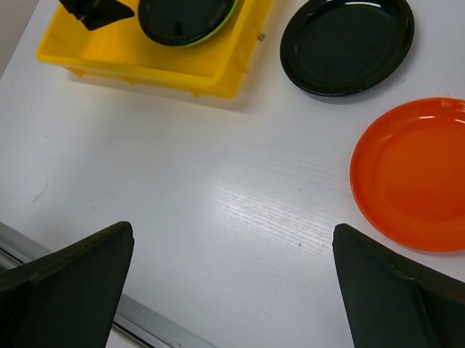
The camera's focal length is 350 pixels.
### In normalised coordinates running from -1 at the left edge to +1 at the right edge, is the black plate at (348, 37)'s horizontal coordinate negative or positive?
Positive

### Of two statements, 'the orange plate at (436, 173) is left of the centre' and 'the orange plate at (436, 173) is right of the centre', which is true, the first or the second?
The second

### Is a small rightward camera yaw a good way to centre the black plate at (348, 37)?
Yes

